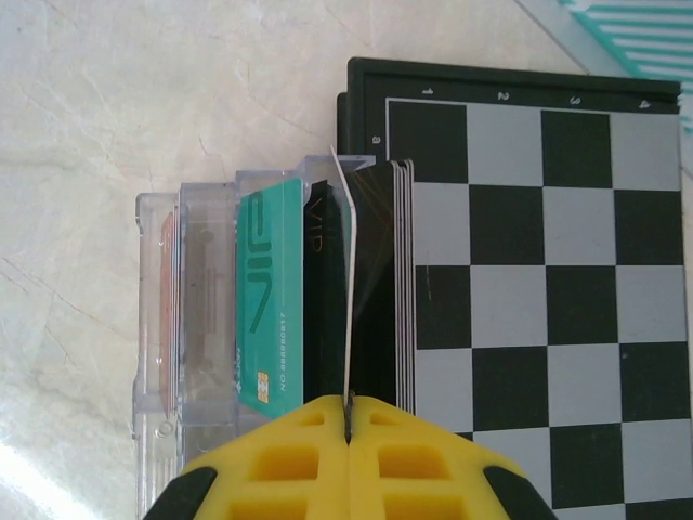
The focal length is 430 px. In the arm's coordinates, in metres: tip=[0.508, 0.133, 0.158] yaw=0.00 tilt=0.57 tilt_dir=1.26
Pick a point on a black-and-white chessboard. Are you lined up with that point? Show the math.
Black-and-white chessboard: at (541, 272)
Where the gripper would land: (322, 384)
Error right in the image ~ 0.117 m
Error up in the image ~ 0.037 m
Image right, in the arm's axes = (cos(yaw), sin(yaw)) = (cos(0.00), sin(0.00)) = (1.000, 0.000)
Image up, in the arm's axes = (-sin(yaw), cos(yaw)) = (0.000, 1.000)
Move = error right * image right + error up * image up = 0.117 * (1.000, 0.000) + 0.037 * (0.000, 1.000) = (0.117, 0.037) m
Target = tip + move = (0.508, 0.133) + (0.117, 0.037) = (0.625, 0.170) m
Distance to move = sqrt(0.117**2 + 0.037**2) = 0.123 m
Lined up (within 0.02 m)? 0.123 >= 0.02, so no
